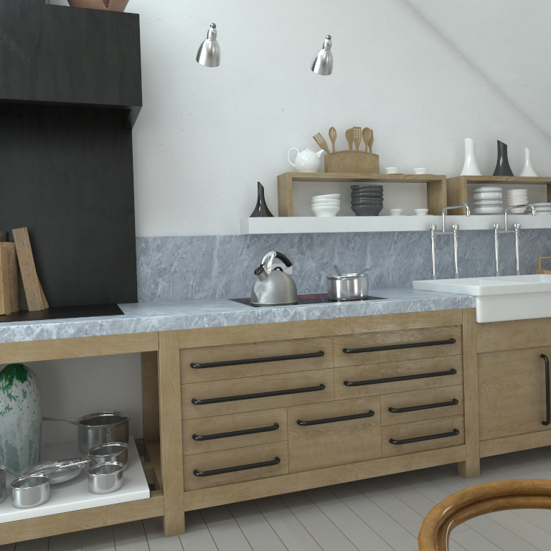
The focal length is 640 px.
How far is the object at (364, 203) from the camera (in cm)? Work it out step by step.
Endpoints: (350, 202), (382, 203)
Physical span ≈ 20.4 cm
Span in the image = √((382 − 350)² + (203 − 202)²) = 32 px
Distance = focal length × physical span ÷ span in the image = 640 × 20.4 ÷ 32 = 408.0 cm
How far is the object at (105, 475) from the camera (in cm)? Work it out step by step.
Endpoints: (87, 478), (122, 478)
Physical span ≈ 15.6 cm
Span in the image = 122 − 87 = 35 px
Distance = focal length × physical span ÷ span in the image = 640 × 15.6 ÷ 35 = 285.3 cm
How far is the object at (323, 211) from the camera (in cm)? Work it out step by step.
Endpoints: (311, 208), (339, 209)
Physical span ≈ 17.7 cm
Span in the image = √((339 − 311)² + (209 − 208)²) = 28 px
Distance = focal length × physical span ÷ span in the image = 640 × 17.7 ÷ 28 = 404.6 cm
